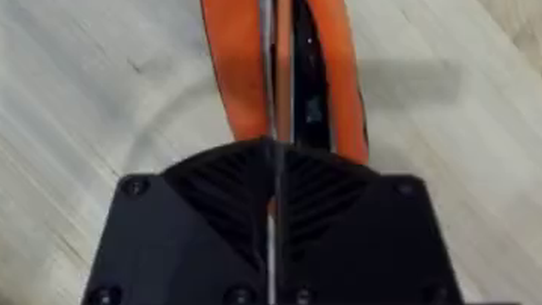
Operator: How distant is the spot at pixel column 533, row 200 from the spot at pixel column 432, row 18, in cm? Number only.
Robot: 15.6
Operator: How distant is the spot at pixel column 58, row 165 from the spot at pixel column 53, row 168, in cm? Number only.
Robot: 0.4
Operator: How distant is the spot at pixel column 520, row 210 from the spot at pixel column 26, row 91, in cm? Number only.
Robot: 37.0
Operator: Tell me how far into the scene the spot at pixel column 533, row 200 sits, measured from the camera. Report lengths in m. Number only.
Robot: 0.417
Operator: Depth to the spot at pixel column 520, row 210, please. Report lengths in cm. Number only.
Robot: 41.8
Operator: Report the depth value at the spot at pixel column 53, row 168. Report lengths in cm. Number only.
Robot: 39.8
